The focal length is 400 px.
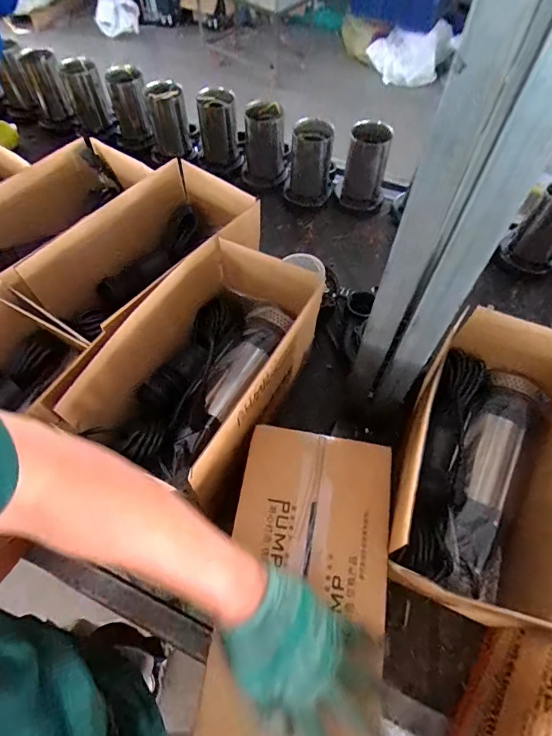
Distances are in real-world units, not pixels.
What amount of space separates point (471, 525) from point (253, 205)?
569 millimetres

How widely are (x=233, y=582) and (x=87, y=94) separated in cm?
126.1

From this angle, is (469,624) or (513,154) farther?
(469,624)

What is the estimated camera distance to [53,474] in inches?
12.29

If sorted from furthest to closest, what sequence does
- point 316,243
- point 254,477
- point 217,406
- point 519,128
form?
1. point 316,243
2. point 217,406
3. point 254,477
4. point 519,128

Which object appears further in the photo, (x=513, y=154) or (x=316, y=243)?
(x=316, y=243)

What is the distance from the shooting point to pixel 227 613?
38.2 centimetres

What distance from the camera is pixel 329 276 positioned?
785mm

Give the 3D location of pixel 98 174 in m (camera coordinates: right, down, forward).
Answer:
(-0.345, -0.375, 0.780)

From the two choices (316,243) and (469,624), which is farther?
(316,243)

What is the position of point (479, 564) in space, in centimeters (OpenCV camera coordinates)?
(25.8, 24.9, 51.1)

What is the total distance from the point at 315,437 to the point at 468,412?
0.801ft

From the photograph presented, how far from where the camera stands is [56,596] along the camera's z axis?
1.823 ft

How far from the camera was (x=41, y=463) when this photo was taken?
306 mm

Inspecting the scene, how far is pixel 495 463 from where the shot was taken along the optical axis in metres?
0.569

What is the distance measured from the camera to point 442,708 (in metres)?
0.498

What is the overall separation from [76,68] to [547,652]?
4.540 feet

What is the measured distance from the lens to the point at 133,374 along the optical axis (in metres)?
0.580

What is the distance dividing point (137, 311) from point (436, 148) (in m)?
0.401

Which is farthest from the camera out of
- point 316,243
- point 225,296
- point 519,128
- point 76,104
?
point 76,104

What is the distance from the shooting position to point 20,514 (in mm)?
309

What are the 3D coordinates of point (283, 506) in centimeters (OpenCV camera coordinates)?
(0.9, 17.0, 49.3)

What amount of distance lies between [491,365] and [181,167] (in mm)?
621
